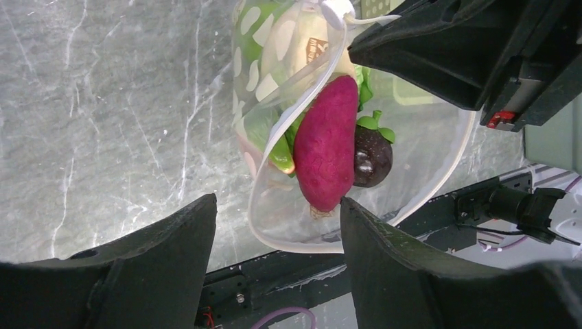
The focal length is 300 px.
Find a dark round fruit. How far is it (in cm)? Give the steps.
Location: (371, 157)
Edge pixels: (373, 187), (374, 130)
Size in the image = sqrt((374 - 373)^2 + (187 - 130)^2) = 57 px
Actual size: about 5.5 cm
Depth = focal length * actual size / size in the image = 300 * 5.5 / 57 = 28.9 cm
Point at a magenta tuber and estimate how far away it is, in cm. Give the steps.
Location: (329, 147)
Edge pixels: (321, 211), (328, 84)
Size in the image = sqrt((328 - 321)^2 + (211 - 84)^2) = 127 px
Actual size: about 10.2 cm
Depth = focal length * actual size / size in the image = 300 * 10.2 / 127 = 24.1 cm
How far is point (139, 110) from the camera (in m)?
0.369
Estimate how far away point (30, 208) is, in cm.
35.0
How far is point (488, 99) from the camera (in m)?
0.142
